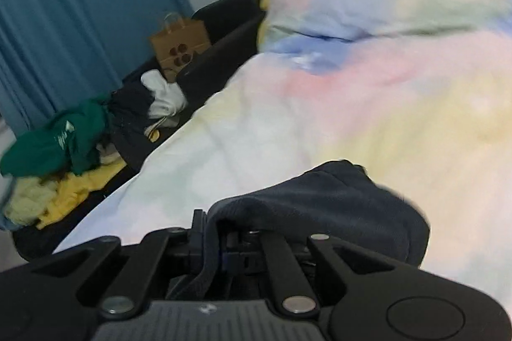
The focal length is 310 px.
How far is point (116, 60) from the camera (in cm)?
175.8
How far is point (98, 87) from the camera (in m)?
1.706
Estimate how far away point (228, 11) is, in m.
1.581
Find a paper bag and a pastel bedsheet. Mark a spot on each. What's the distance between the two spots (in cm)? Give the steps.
Paper bag: at (184, 38), depth ≈ 165.8 cm
Pastel bedsheet: at (409, 76), depth ≈ 43.1 cm
Difference across the image ≈ 68.2 cm
Depth difference = 165.8 − 43.1 = 122.7 cm
Distance = √(difference across the image² + depth difference²) = √(68.2² + 122.7²) = 140.4 cm
